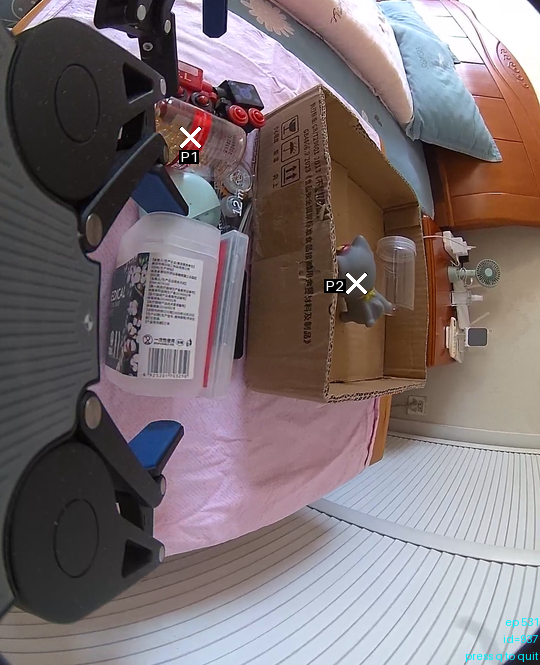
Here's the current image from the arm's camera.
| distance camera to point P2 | 25.8cm |
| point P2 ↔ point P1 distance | 17.8cm |
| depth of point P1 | 16.4cm |
